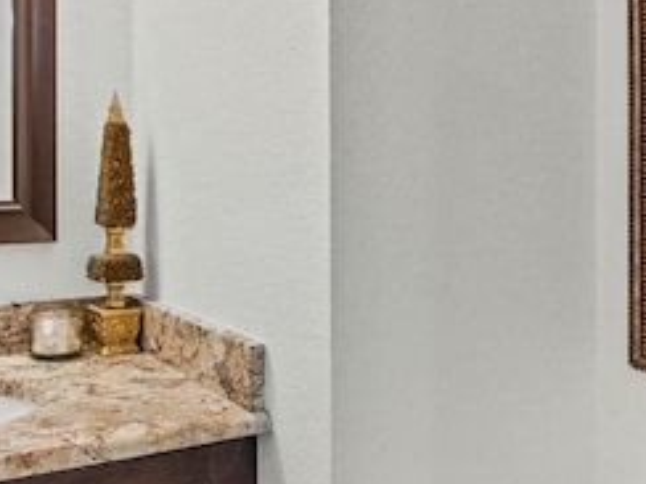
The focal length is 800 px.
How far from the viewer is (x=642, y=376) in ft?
4.60

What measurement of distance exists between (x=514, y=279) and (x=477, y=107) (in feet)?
0.92

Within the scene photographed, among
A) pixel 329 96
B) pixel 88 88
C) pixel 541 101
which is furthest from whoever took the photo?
pixel 88 88

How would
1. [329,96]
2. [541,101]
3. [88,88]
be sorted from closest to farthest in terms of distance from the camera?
1. [329,96]
2. [541,101]
3. [88,88]

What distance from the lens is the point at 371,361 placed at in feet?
3.88

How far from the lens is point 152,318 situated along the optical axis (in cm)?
159

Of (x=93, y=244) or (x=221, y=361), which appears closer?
(x=221, y=361)

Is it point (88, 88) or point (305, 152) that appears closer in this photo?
point (305, 152)

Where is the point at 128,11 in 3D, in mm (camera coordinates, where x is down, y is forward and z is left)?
(-501, 1667, 424)

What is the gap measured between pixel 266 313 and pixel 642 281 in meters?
0.61

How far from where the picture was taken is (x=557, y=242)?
1.39 meters

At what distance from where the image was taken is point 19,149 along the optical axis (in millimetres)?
1575

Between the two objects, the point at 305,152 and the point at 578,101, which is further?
the point at 578,101

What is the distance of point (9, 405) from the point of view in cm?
138

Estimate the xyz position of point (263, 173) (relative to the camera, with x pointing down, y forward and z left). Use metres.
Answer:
(-0.11, 1.27, 0.10)

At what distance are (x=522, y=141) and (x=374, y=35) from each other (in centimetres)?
33

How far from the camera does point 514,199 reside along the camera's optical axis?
4.35 ft

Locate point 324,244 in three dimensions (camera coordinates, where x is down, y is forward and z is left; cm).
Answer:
(0, 114, 0)

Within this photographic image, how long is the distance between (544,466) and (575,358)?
186 millimetres

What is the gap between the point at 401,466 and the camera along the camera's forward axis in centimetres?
123

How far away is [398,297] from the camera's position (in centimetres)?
120

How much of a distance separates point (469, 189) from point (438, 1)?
0.95ft

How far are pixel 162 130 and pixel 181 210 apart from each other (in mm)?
180
